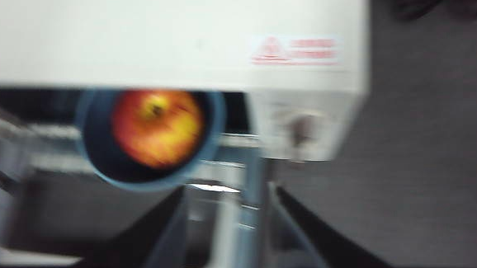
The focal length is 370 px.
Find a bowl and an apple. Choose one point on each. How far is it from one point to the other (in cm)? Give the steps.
Bowl: at (92, 143), depth ≈ 30.3 cm
Apple: at (158, 127), depth ≈ 28.8 cm
Gap in the image plane ≈ 5.8 cm
Depth gap = 30.3 − 28.8 = 1.5 cm
Distance = √(gap in the image plane² + depth gap²) = √(5.8² + 1.5²) = 6.0 cm
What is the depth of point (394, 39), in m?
0.45
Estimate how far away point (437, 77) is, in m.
0.43
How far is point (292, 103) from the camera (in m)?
0.24
